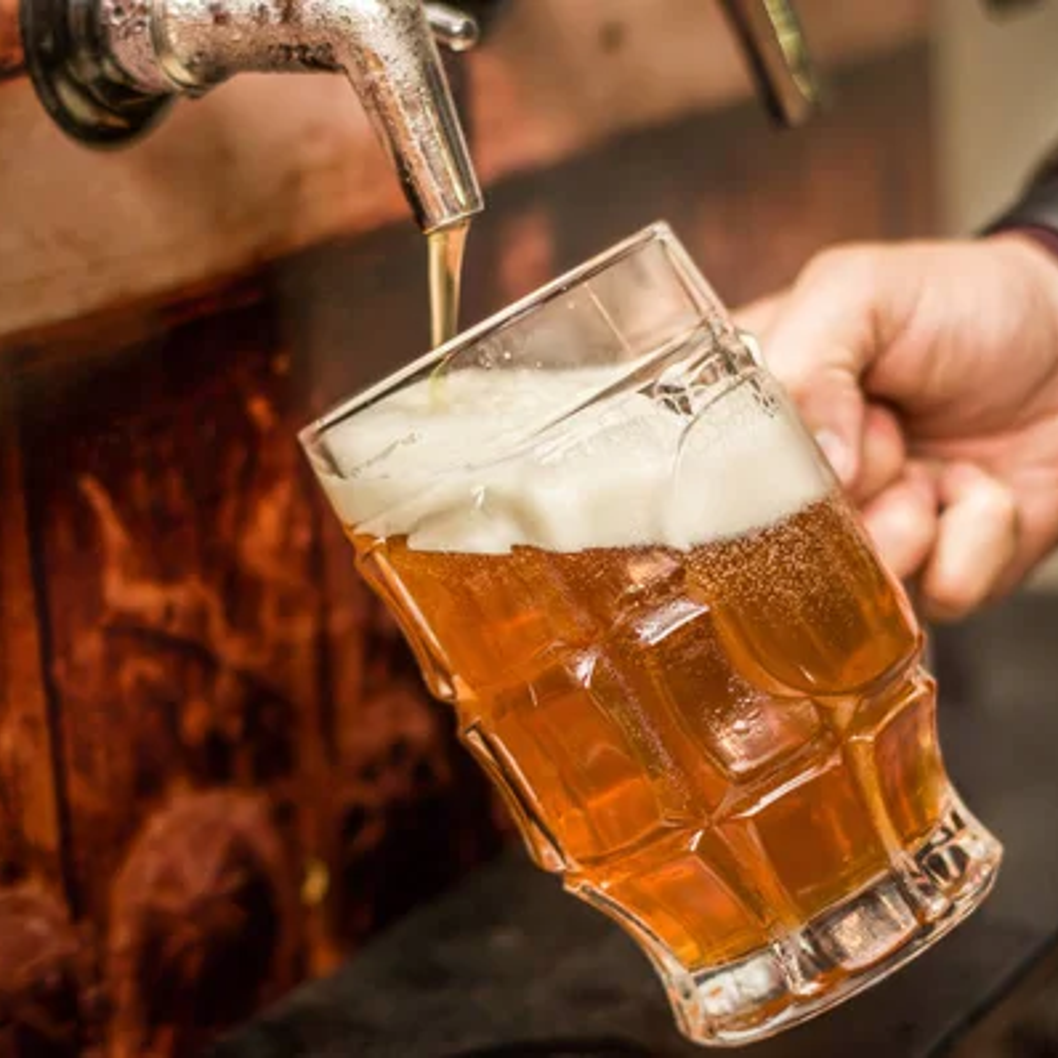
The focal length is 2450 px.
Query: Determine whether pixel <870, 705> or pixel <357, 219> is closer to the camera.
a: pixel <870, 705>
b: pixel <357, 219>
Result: a: pixel <870, 705>
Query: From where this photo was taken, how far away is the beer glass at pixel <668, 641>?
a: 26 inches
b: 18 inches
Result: b: 18 inches
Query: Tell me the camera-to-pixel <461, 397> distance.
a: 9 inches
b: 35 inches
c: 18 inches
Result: c: 18 inches
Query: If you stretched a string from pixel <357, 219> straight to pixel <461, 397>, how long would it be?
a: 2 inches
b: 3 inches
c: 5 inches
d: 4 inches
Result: c: 5 inches
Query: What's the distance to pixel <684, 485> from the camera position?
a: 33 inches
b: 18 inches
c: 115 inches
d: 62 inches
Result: b: 18 inches
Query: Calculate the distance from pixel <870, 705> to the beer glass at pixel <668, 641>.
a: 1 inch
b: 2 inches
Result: b: 2 inches
